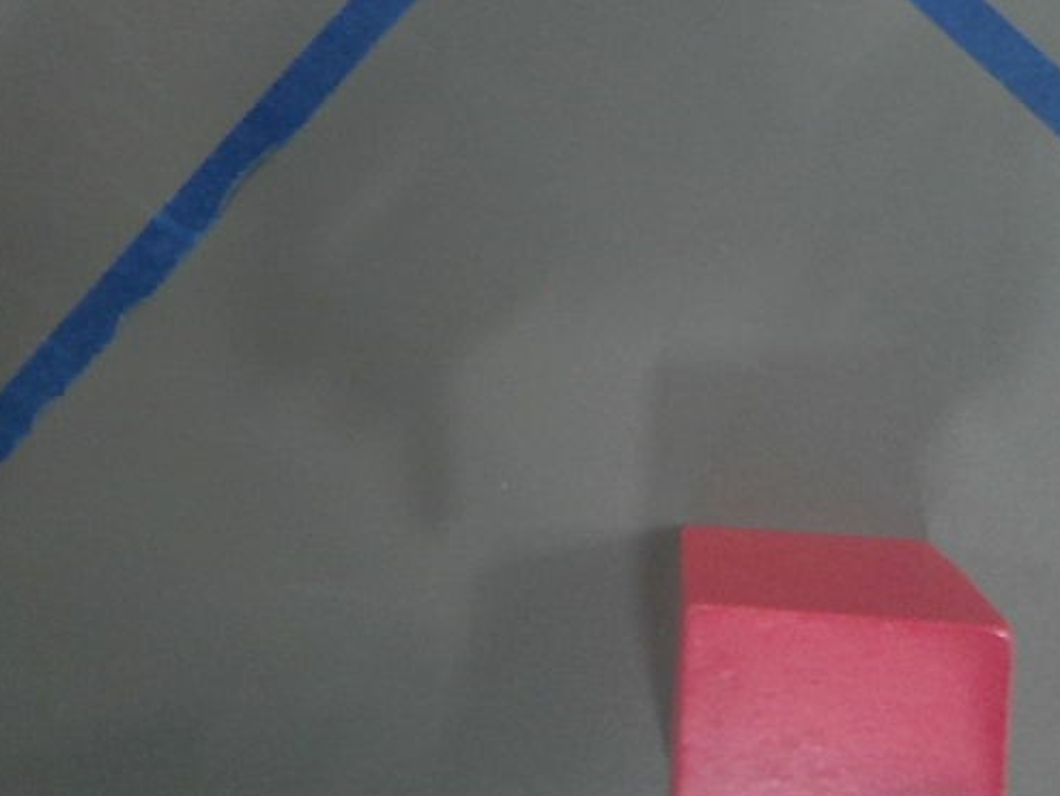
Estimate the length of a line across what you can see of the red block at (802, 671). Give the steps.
Actual span ≈ 5.0 cm
Endpoints: (679, 667), (1008, 679)
Span in the image = √((1008 - 679)² + (679 - 667)²) = 329 px
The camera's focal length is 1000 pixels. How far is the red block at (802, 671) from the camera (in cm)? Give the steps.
Depth = focal length · actual span / span in the image = 1000 · 5.0 / 329 = 15.2 cm
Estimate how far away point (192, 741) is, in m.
0.200
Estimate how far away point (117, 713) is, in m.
0.200
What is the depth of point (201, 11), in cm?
19.7
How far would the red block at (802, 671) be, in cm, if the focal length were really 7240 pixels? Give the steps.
Depth = focal length · actual span / span in the image = 7240 · 5.0 / 329 = 110.0 cm
